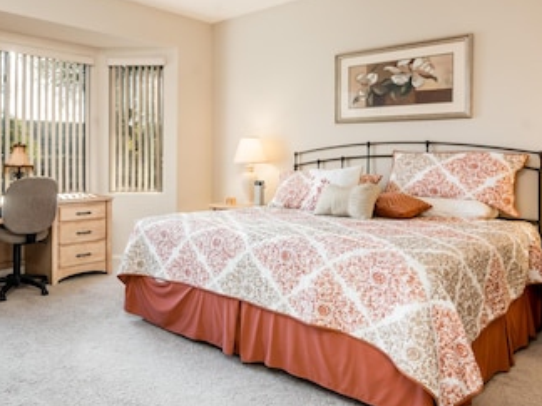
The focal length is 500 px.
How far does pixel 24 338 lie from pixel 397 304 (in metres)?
2.24

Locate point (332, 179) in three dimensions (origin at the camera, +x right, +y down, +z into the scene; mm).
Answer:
(465, -191, 4224)

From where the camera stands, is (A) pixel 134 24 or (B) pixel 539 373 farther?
(A) pixel 134 24

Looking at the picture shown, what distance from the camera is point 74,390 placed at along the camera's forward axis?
2.33 meters

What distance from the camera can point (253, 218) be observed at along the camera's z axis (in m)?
3.44

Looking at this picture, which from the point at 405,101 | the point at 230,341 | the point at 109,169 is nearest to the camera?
the point at 230,341

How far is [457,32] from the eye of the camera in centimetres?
420

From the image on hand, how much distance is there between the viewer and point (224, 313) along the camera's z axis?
113 inches

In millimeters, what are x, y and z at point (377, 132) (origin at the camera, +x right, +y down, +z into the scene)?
(889, -616, 4611)

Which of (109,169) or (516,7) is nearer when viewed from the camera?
(516,7)

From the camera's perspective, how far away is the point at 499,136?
4.07m

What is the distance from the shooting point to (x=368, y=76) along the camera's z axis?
460 centimetres

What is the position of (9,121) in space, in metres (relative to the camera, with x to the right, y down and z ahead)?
(-2.55, -0.80, 4.49)

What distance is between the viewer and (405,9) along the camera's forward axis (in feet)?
14.5

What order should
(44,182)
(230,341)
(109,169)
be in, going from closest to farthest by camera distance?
1. (230,341)
2. (44,182)
3. (109,169)

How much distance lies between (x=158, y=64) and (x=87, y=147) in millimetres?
1216

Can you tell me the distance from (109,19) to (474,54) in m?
3.17

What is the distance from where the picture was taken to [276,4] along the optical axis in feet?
17.0

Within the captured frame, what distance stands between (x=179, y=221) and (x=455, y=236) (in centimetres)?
161

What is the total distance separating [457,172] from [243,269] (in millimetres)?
1977

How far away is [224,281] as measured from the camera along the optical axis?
2.85 meters

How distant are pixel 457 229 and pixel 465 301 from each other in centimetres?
82

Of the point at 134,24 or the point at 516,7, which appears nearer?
the point at 516,7
